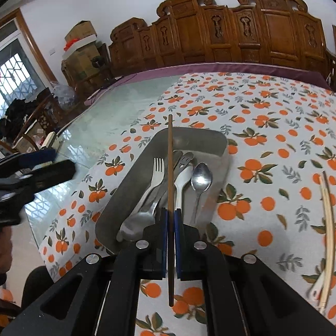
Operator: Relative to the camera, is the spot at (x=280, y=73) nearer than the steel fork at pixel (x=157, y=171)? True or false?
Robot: false
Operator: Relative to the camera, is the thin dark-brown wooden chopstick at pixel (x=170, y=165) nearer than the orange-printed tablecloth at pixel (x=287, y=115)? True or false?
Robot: true
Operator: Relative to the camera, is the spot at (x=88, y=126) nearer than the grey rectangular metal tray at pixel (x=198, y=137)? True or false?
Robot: false
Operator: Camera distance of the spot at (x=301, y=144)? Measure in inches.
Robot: ~8.4in
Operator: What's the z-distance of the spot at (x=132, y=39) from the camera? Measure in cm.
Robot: ~122.1cm
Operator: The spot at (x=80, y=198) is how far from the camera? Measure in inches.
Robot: ~12.3in
